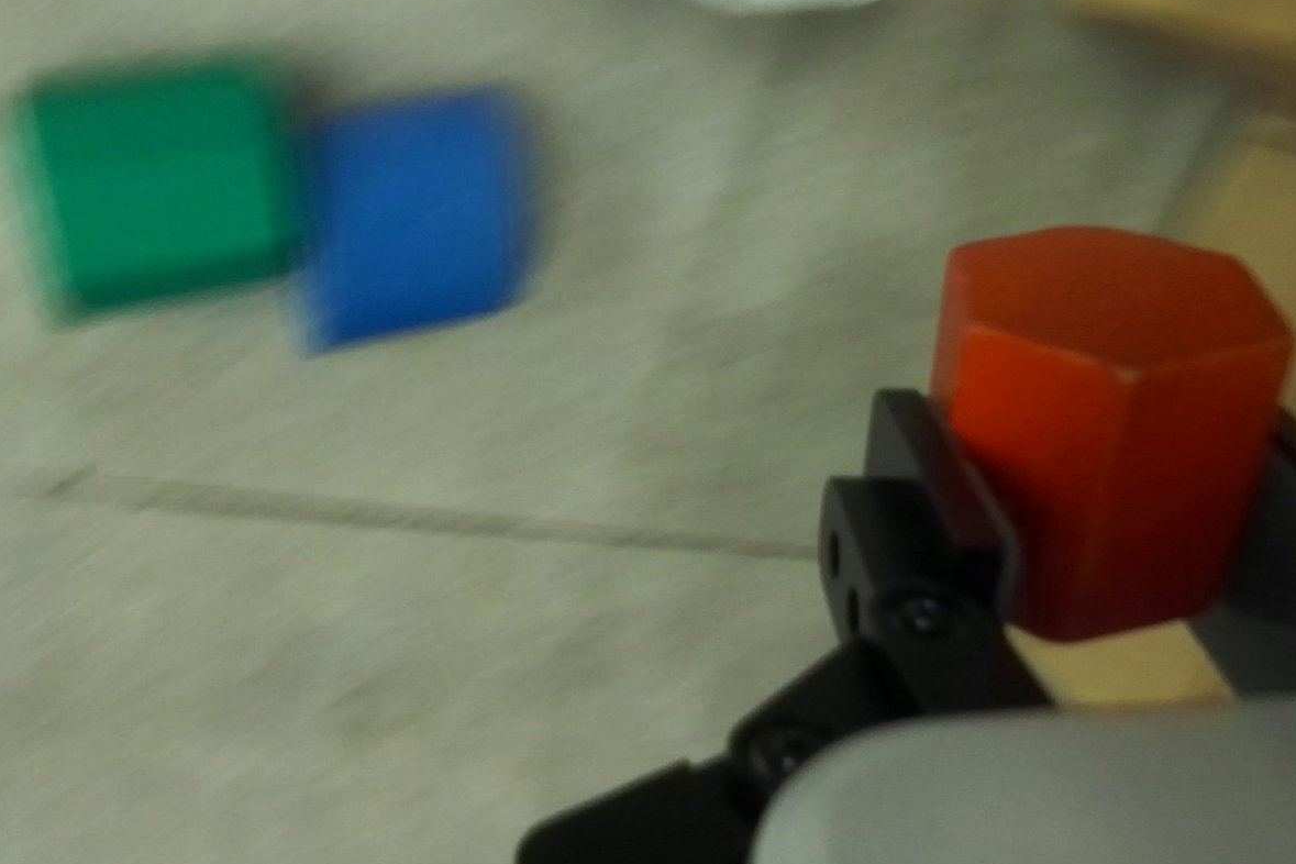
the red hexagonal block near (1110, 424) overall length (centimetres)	5.2
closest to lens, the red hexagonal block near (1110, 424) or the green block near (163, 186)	red hexagonal block
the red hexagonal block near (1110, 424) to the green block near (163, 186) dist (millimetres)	144
